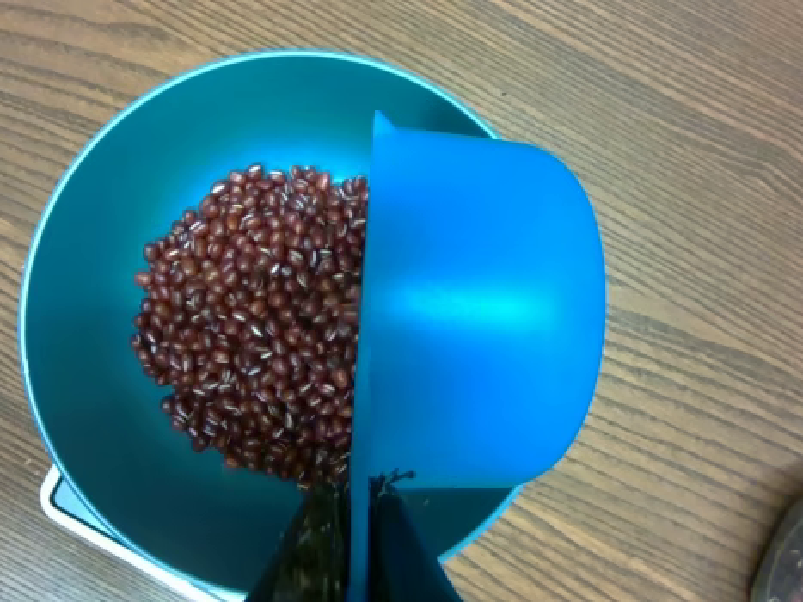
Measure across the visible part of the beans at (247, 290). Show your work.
Real size: about 11.5 cm
Edges: (234, 467), (257, 165)
Size in the image = sqrt((257 - 234)^2 + (467 - 165)^2) = 303 px
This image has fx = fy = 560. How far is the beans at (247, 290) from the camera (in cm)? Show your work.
Distance = focal length * real size / size in the image = 560 * 11.5 / 303 = 21.3 cm
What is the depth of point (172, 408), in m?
0.209
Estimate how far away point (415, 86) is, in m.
0.167
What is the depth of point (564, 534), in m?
0.270
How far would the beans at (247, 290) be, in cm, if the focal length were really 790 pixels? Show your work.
Distance = focal length * real size / size in the image = 790 * 11.5 / 303 = 30.0 cm
